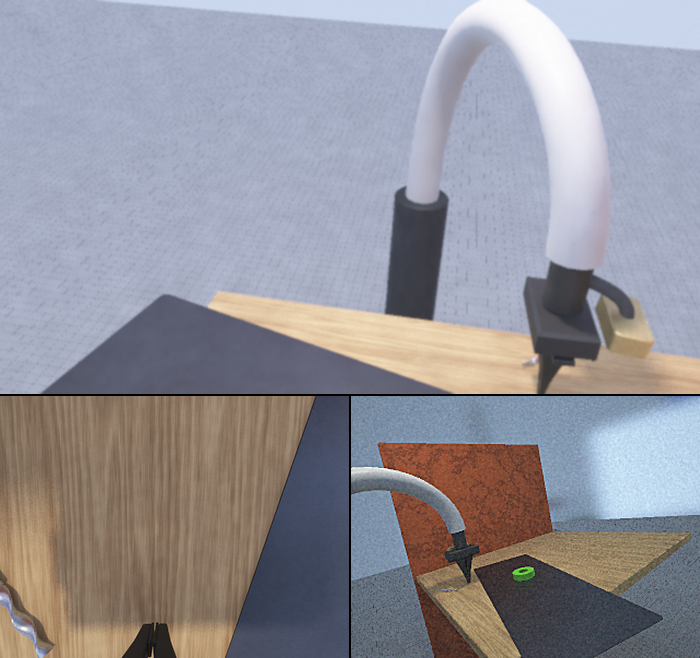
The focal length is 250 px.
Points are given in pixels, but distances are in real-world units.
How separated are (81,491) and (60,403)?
35mm

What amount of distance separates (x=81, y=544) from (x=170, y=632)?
0.181 ft

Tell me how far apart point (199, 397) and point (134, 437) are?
0.030m

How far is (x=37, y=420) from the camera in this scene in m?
0.101

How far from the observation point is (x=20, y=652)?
115 mm

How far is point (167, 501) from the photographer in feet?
0.345

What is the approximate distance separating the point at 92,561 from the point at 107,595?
0.017 metres

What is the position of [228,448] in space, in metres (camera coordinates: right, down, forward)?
(0.022, -0.032, 0.102)

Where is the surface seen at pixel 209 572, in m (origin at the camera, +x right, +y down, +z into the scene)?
(0.015, 0.020, 0.109)

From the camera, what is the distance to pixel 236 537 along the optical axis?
0.107 meters

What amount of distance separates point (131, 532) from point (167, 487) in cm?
2.5

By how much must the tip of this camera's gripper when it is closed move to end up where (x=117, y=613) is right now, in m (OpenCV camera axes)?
(-0.017, -0.005, 0.005)

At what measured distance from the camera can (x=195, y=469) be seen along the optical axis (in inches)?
4.07

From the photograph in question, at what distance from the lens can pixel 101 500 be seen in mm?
105

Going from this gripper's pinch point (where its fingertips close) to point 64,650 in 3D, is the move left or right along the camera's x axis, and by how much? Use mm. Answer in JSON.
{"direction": "left", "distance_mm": 42}

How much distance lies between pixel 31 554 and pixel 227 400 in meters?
0.104

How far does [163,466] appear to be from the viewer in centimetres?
10.3

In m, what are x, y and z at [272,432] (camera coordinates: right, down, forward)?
(0.040, -0.038, 0.101)

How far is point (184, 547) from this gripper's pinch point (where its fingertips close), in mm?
36

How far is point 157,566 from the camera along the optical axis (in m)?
0.109

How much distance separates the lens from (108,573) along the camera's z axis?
110 millimetres
